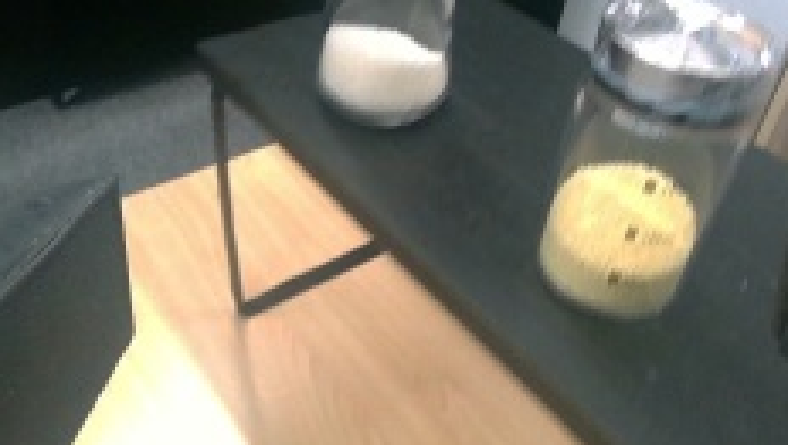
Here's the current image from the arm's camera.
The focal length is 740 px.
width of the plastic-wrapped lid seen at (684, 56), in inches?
2.0 inches
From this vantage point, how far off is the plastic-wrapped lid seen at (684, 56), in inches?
8.9 inches
